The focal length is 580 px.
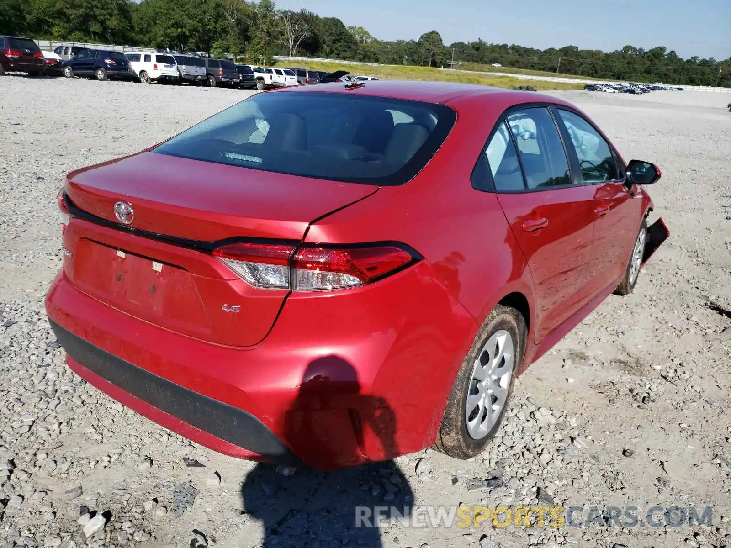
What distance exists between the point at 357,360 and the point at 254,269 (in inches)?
18.3

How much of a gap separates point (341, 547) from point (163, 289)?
1.20 meters

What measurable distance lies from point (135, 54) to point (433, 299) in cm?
3629

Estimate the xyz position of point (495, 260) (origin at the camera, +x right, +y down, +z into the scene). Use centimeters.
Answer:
(56, -6, 251)

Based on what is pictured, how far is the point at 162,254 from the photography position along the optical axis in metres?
2.10

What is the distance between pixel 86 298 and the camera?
2449 millimetres

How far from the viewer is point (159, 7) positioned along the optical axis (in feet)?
211

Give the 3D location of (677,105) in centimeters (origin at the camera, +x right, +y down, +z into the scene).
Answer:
(2806, -1519, 5259)

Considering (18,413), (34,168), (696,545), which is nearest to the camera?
(696,545)

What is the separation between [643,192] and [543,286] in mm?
2228

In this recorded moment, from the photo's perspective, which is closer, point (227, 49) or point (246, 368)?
point (246, 368)

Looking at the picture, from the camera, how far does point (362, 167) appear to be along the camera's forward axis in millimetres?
2434

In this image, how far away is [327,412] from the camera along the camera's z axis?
2.01m

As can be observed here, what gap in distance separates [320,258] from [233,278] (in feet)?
1.02

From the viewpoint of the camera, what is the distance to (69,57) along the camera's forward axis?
34.7 metres

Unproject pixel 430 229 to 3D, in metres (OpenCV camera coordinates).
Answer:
(0.24, -0.17, 2.20)

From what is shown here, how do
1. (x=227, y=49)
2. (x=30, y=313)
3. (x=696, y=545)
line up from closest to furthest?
(x=696, y=545), (x=30, y=313), (x=227, y=49)

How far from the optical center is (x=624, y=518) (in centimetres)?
255

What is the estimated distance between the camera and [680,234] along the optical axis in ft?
24.3

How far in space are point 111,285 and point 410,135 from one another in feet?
4.65

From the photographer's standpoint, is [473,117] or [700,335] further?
[700,335]

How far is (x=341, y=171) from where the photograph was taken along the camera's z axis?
2.40 meters
